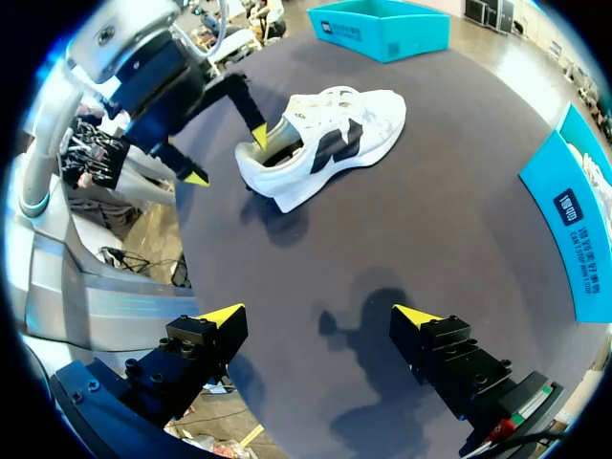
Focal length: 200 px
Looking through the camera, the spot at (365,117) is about 24.8cm away.
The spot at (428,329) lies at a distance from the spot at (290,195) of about 25.4cm.
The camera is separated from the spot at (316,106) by 23.8cm.
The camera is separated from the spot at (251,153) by 24.4cm.
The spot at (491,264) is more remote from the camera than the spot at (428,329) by 14.1cm.
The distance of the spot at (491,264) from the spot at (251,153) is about 37.7cm.
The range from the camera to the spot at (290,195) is 28.7cm.
